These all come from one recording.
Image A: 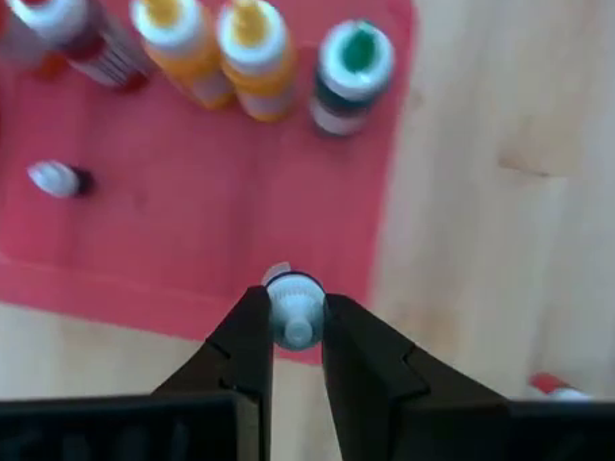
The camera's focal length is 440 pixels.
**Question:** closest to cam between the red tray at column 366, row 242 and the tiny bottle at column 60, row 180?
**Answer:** The tiny bottle

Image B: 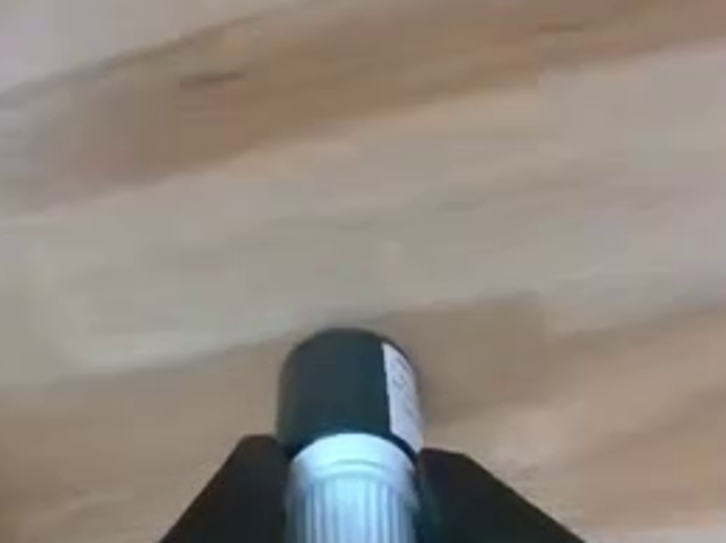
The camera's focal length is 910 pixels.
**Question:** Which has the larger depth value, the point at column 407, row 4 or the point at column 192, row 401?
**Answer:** The point at column 192, row 401

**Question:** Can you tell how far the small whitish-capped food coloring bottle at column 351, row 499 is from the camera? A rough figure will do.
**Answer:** 9 cm

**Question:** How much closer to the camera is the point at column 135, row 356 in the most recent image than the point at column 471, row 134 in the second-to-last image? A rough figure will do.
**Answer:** 16 cm

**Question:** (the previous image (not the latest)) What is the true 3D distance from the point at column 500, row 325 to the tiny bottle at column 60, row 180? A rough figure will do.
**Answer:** 29 cm

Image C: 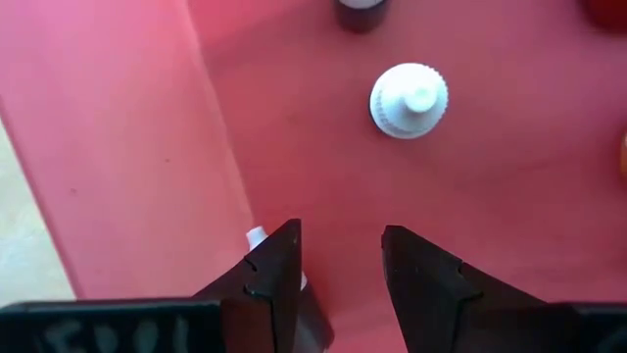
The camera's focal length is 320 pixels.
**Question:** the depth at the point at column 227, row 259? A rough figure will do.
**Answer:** 13 cm

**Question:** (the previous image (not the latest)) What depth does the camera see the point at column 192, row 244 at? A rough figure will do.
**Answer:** 12 cm

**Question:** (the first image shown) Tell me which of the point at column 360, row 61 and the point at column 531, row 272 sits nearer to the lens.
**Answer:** The point at column 360, row 61

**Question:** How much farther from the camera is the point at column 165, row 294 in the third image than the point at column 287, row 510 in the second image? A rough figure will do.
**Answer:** 4 cm

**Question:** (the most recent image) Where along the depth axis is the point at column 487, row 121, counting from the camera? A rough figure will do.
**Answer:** 11 cm

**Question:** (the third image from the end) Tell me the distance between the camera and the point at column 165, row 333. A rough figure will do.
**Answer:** 28 cm

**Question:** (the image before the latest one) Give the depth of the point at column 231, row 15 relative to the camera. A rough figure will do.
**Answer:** 11 cm

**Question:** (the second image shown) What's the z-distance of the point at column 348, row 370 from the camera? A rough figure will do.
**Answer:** 12 cm

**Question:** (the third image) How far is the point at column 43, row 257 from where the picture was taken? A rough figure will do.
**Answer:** 14 cm

